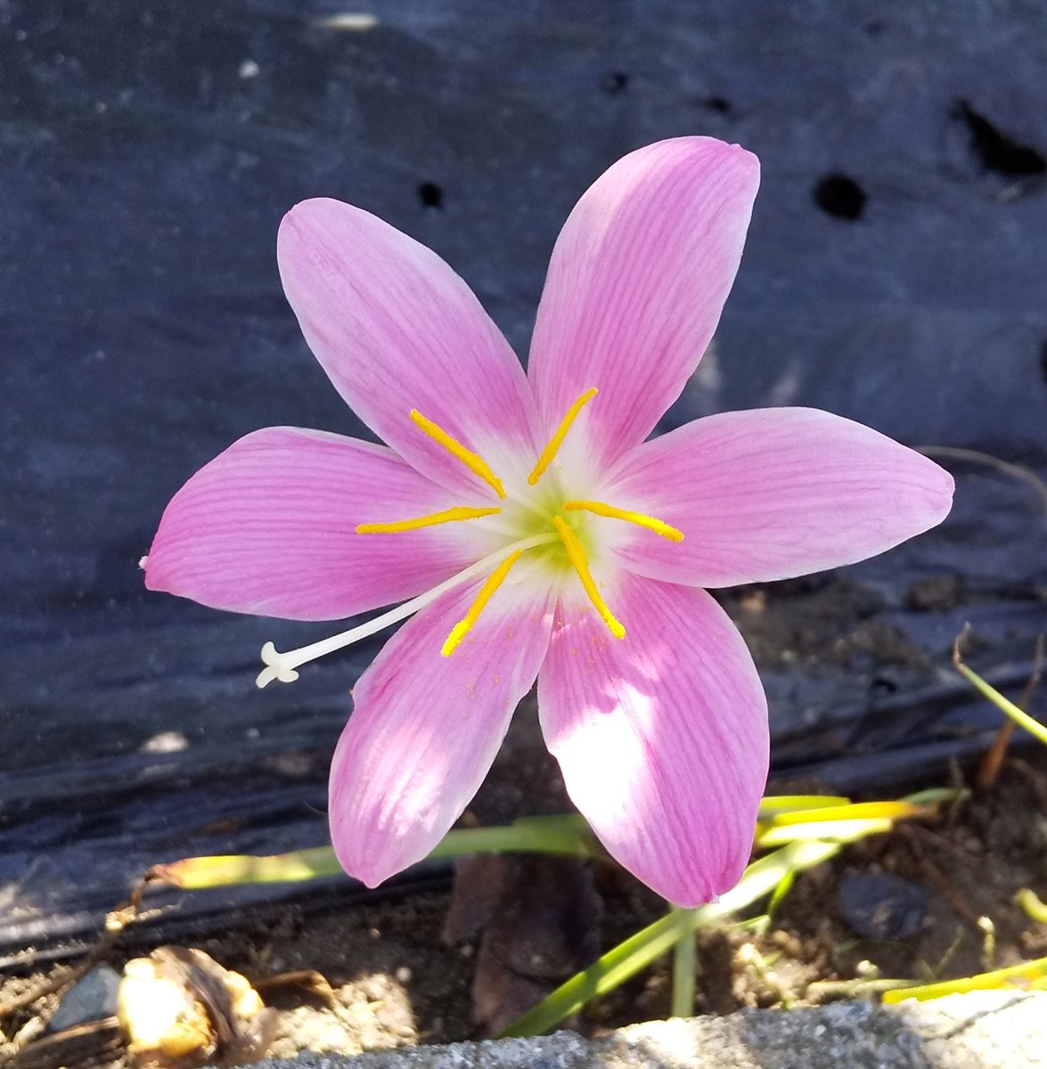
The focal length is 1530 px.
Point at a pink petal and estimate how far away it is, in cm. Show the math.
Pixel: (303, 529)
Opposite edges: (159, 533), (476, 533)
Size in the image = 476 - 159 = 317 px
Actual size ~ 2.8 cm
Distance from the camera = focal length * actual size / size in the image = 1530 * 2.8 / 317 = 13.5 cm
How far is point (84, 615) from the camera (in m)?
0.192
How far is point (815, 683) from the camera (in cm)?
19.4
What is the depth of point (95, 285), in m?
0.202
